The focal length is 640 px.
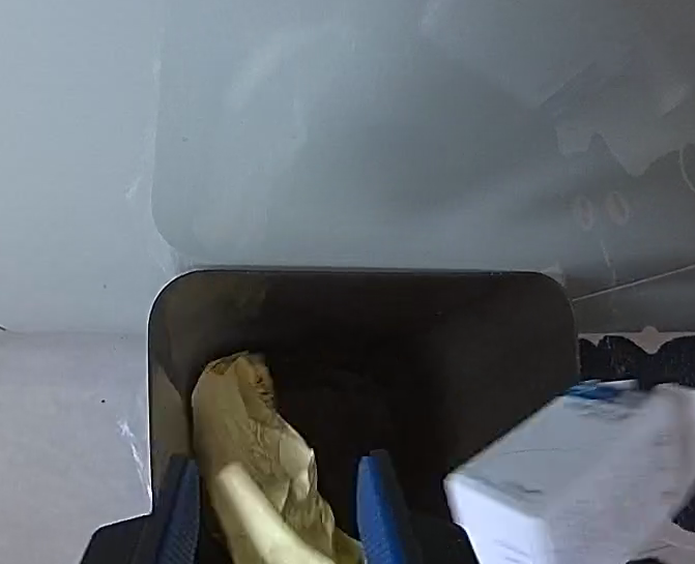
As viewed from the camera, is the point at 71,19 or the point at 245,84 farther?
the point at 245,84

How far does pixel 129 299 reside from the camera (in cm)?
35.5

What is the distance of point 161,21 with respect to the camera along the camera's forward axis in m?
0.088

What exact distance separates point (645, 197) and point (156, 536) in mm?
170

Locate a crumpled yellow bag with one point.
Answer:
(272, 483)

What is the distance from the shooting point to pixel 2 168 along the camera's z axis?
5.53 inches

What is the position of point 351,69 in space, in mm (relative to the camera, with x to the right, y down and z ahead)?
(1, -37, 108)

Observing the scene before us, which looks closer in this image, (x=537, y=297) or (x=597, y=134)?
(x=597, y=134)

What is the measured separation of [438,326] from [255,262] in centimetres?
15.2

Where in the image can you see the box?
(582, 483)

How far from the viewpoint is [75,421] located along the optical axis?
0.550 meters

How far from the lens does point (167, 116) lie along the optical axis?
0.123 m

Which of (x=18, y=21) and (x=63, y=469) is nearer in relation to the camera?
(x=18, y=21)

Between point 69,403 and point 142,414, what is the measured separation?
0.071 metres

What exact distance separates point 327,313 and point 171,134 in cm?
23.4

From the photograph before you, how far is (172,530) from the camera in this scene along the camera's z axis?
0.091 m

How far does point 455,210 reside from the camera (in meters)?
0.198

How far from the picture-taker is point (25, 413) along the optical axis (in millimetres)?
538

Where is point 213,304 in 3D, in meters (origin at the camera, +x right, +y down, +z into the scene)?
(-0.060, 0.010, 0.284)
